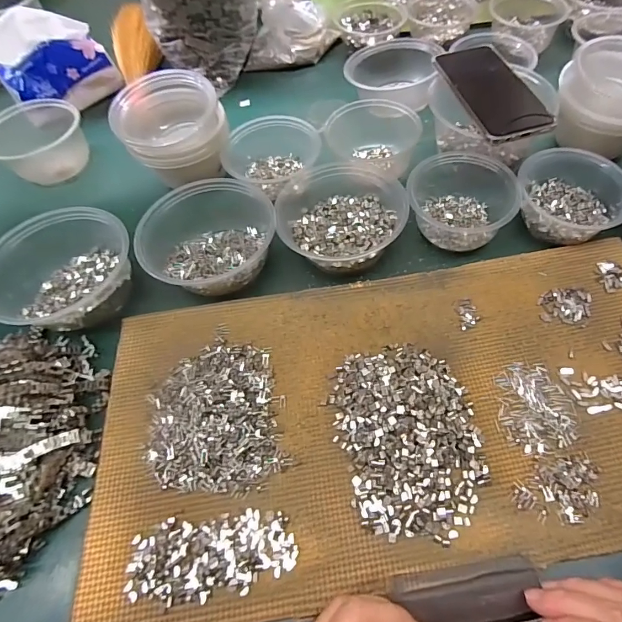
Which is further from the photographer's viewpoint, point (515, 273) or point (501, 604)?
point (515, 273)

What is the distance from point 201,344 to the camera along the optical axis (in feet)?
1.362

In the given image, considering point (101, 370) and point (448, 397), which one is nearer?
point (448, 397)

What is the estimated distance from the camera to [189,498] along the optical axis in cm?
34.5

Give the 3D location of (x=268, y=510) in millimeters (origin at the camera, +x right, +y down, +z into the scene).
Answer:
(-30, 151, 331)

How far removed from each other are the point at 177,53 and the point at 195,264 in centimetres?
38.2

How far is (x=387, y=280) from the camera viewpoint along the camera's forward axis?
427mm

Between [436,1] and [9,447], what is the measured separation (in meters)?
0.852

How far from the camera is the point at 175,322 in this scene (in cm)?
43.4

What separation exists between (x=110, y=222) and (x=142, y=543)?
0.294 m

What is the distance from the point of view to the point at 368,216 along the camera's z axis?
0.442 meters

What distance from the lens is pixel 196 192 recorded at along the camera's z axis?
0.440 m

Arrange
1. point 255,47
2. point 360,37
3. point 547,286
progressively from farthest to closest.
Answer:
point 255,47
point 360,37
point 547,286

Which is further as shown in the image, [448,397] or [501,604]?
[448,397]

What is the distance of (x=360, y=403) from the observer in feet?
1.161

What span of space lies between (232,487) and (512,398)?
0.242 metres

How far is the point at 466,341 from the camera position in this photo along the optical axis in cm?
37.8

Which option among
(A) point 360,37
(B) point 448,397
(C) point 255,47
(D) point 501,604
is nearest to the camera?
(D) point 501,604

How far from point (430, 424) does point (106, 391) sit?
0.291 metres

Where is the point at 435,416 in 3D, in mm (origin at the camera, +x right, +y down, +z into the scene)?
(105, 87, 337)

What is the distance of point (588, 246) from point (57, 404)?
53.4 cm

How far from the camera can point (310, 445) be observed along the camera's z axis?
0.351 metres

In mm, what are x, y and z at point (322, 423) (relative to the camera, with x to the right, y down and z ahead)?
(12, 94, 359)
